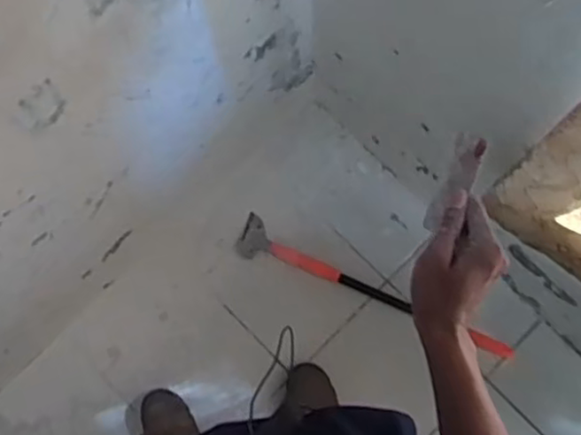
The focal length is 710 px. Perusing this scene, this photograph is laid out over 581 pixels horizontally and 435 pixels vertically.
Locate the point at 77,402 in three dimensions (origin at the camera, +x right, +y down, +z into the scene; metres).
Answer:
(-0.466, 0.406, 1.562)

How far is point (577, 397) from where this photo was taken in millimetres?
1624

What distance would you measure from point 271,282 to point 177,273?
211 mm

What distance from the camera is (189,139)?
53.35 inches

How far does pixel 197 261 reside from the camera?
1.596 meters

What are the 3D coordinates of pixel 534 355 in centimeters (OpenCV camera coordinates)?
(56.3, 32.0, 164.0)

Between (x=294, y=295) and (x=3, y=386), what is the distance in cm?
64.9

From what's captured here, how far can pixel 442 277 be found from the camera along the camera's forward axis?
2.028 ft

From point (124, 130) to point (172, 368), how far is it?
0.686 m

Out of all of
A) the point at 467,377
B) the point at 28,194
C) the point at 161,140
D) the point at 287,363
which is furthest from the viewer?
the point at 287,363

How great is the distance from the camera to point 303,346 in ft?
5.130

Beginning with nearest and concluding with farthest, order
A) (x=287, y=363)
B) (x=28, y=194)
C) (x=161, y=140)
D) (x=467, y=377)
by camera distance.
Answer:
(x=467, y=377)
(x=28, y=194)
(x=161, y=140)
(x=287, y=363)

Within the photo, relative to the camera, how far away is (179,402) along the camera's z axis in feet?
5.058

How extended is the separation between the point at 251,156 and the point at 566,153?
0.908m

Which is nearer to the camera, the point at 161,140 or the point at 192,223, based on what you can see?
the point at 161,140

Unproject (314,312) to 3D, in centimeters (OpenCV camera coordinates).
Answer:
(5.5, 21.4, 160.1)

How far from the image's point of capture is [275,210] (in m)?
1.634

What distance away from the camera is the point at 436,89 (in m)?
1.130

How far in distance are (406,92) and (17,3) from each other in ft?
2.352

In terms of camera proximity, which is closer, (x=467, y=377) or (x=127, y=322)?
(x=467, y=377)

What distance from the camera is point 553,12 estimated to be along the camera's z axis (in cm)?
76.0

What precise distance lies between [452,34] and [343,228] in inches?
29.15
